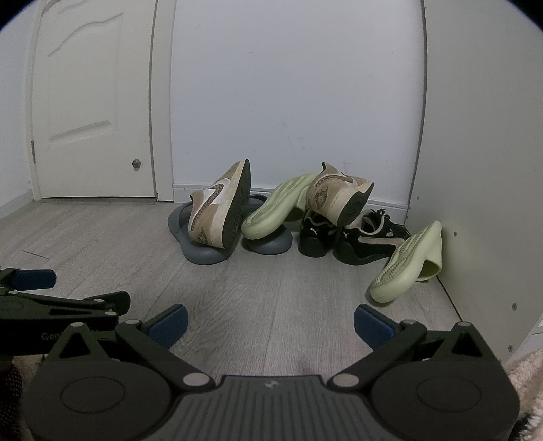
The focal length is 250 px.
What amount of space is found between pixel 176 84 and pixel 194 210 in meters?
0.448

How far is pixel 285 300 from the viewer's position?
403 mm

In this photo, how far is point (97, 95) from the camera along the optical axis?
59.6cm

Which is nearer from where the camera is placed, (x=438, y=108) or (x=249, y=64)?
(x=438, y=108)

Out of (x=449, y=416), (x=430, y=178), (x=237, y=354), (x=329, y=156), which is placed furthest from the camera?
(x=329, y=156)

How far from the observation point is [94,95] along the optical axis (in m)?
0.595

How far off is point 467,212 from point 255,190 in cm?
55.2

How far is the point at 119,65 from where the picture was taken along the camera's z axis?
546 mm

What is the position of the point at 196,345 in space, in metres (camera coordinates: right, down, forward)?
(-0.102, 0.137, 0.309)

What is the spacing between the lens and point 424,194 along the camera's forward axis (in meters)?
0.560

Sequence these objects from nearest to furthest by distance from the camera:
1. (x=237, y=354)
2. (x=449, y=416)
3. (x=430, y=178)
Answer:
(x=449, y=416)
(x=237, y=354)
(x=430, y=178)

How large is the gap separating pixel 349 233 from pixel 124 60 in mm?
843

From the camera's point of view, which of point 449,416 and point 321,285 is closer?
point 449,416

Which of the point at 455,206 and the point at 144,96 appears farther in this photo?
the point at 144,96

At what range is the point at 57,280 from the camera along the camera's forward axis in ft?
1.255

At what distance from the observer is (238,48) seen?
53.0cm

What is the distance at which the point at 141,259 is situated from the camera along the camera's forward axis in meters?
0.480

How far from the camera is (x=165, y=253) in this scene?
0.505 m

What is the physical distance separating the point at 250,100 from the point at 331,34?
0.973 ft

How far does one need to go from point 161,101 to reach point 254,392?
0.791 metres

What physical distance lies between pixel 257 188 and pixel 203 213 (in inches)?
11.96

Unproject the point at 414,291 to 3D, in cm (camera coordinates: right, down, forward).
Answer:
(27.3, 9.1, 42.5)

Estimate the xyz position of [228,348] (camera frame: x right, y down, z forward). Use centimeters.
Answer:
(-5.9, 13.9, 31.0)
